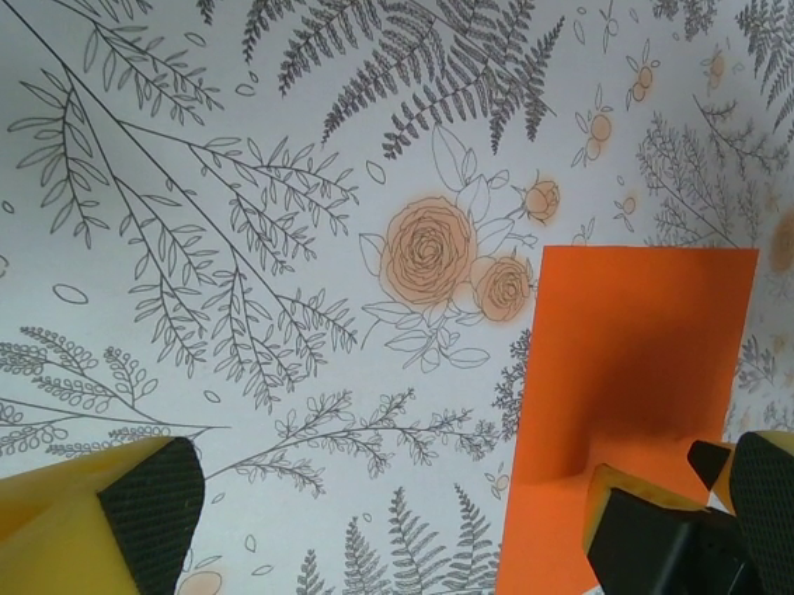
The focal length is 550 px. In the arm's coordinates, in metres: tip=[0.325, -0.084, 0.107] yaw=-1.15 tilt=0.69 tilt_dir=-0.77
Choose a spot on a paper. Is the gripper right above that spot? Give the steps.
Paper: at (631, 357)
Where the gripper would land: (273, 322)
Error right in the picture ≈ 0.184 m
Error up in the picture ≈ -0.058 m
Picture right, in the arm's axes = (cos(yaw), sin(yaw)) = (cos(-1.15), sin(-1.15)) = (0.408, -0.913)
Picture up, in the arm's axes = (-sin(yaw), cos(yaw)) = (0.913, 0.408)
Move = error right × picture right + error up × picture up = 0.184 × (0.408, -0.913) + (-0.058) × (0.913, 0.408) = (0.022, -0.192) m
New position = tip + move = (0.325, -0.084) + (0.022, -0.192) = (0.347, -0.276) m
Distance to move = √(0.022² + (-0.192)²) = 0.193 m
Lined up (within 0.02 m)? 0.193 ≥ 0.02, so no
